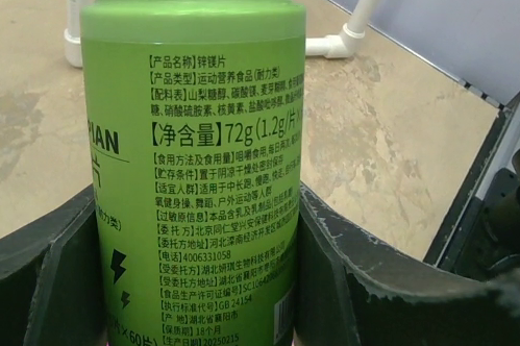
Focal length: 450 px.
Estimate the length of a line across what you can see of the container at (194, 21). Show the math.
Physical span ≈ 4.5 cm
Edge pixels: (90, 137), (300, 137)
Span in pixels = 300 - 90 = 210 px
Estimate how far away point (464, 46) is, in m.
0.730
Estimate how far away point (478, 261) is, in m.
0.478
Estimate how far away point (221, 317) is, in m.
0.094
